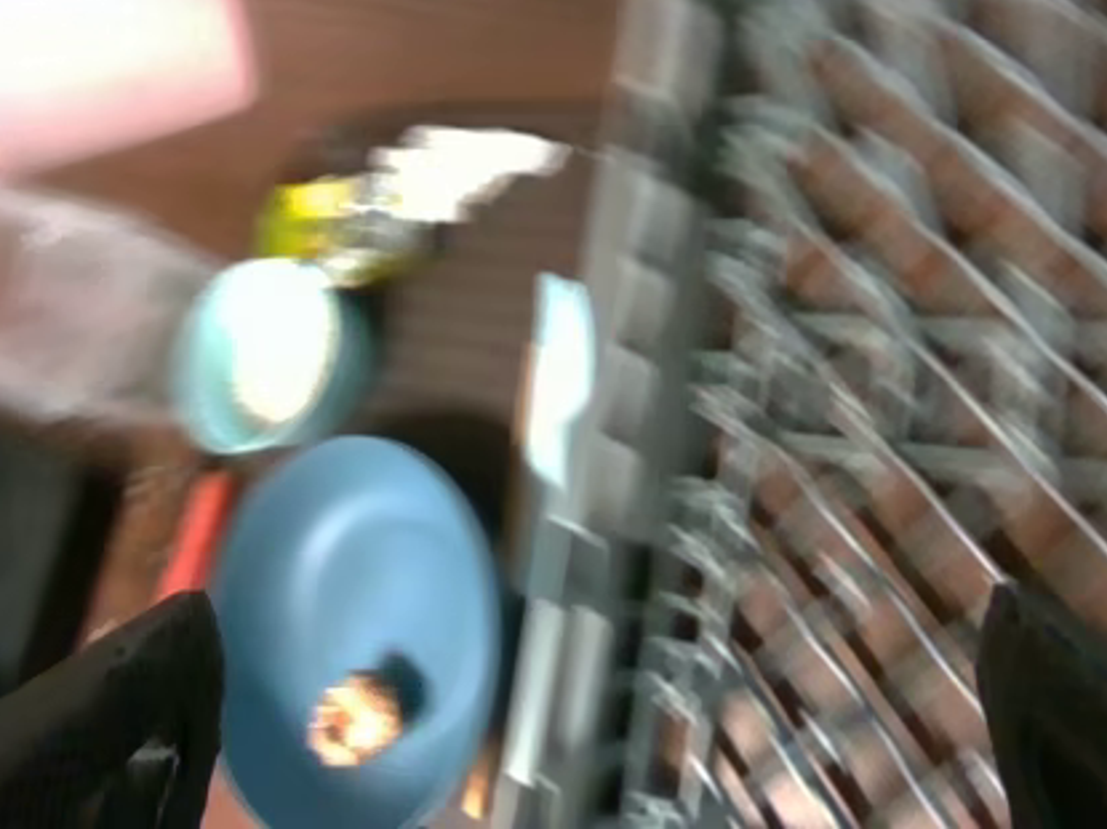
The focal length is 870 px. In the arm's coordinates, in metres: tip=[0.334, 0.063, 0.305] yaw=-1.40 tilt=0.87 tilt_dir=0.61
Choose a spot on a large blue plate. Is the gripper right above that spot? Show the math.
Large blue plate: at (353, 579)
Spot straight below the gripper: (947, 651)
Error right in the image: about -0.316 m
Error up in the image: about 0.035 m
Image right, in the arm's axes = (cos(yaw), sin(yaw)) = (cos(-1.40), sin(-1.40)) = (0.170, -0.985)
Image up, in the arm's axes = (-sin(yaw), cos(yaw)) = (0.985, 0.170)
Move = error right * image right + error up * image up = -0.316 * (0.170, -0.985) + 0.035 * (0.985, 0.170) = (-0.019, 0.317) m
Target = tip + move = (0.334, 0.063) + (-0.019, 0.317) = (0.315, 0.380) m
Length of the move = sqrt((-0.019)^2 + 0.317^2) = 0.318 m
Lined up (within 0.02 m)? 0.318 >= 0.02, so no
